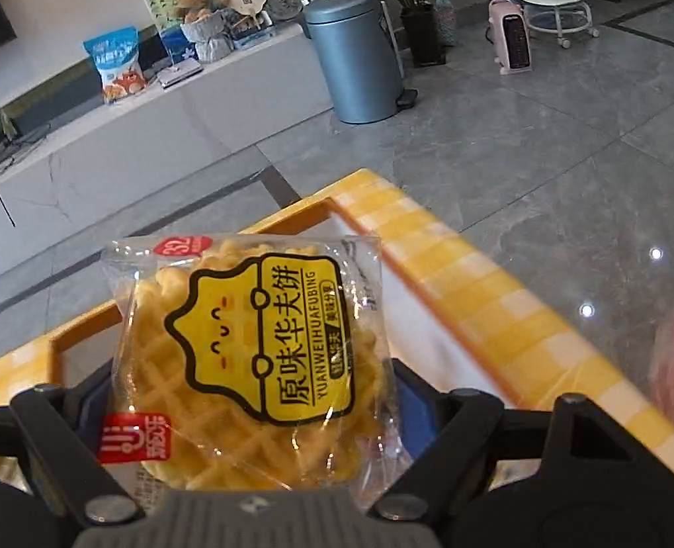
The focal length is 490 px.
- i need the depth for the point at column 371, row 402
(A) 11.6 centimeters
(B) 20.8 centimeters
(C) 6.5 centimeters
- A
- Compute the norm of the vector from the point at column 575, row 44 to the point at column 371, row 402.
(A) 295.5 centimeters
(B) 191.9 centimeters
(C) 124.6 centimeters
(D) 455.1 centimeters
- B
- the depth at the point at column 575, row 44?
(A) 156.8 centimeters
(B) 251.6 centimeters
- A
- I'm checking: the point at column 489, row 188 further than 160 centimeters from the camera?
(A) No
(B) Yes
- A
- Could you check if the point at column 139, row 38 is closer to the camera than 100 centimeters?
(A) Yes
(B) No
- B
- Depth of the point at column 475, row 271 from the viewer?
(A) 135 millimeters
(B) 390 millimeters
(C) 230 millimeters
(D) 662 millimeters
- B
